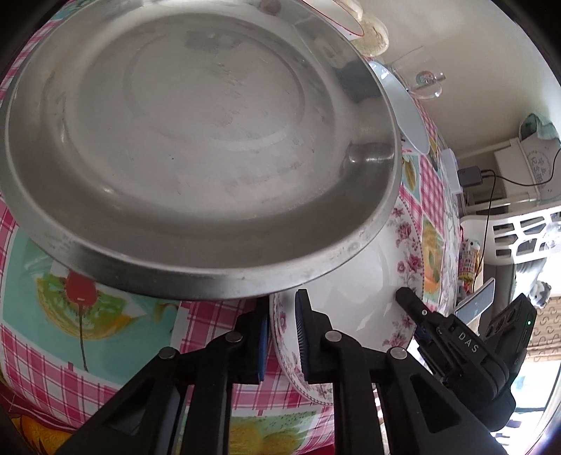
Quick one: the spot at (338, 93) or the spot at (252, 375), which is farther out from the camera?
the spot at (338, 93)
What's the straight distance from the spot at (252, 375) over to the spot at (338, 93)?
186mm
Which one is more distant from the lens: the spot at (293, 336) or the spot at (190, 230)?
the spot at (293, 336)
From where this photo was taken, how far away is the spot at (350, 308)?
160mm
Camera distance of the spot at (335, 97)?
136mm
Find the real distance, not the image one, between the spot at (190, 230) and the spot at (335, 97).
144mm
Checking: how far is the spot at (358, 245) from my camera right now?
82mm
